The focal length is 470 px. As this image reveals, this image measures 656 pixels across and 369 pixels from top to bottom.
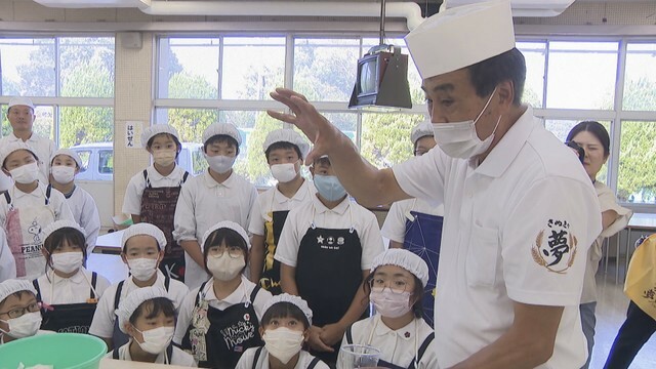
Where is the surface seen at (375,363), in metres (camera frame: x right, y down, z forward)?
(0.12, 0.45, 1.19)

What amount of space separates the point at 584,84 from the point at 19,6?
873cm

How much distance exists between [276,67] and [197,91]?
132cm

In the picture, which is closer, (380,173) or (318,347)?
(380,173)

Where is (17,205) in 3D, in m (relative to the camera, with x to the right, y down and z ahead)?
(-1.78, 0.12, 2.70)

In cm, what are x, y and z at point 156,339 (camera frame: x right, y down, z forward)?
(-68, 61, 185)

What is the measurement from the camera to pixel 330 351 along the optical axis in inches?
85.4

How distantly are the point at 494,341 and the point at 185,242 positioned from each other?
2.06 metres

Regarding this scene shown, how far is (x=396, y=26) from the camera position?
6.77 metres

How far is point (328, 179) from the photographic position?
7.58ft

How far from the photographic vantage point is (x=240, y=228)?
2346mm

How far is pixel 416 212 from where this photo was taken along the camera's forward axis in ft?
7.60

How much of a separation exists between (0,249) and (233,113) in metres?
5.18

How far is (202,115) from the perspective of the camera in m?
7.43

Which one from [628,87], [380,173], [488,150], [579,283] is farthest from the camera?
[628,87]

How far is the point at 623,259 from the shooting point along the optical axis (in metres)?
6.30

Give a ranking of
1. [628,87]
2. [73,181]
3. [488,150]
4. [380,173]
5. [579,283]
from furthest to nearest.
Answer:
1. [628,87]
2. [73,181]
3. [380,173]
4. [488,150]
5. [579,283]

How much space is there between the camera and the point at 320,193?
2375mm

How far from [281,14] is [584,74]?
14.6 ft

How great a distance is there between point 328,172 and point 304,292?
0.60m

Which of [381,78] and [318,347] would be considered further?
[381,78]

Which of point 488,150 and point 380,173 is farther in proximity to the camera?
point 380,173

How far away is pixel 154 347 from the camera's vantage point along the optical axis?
1.85 m
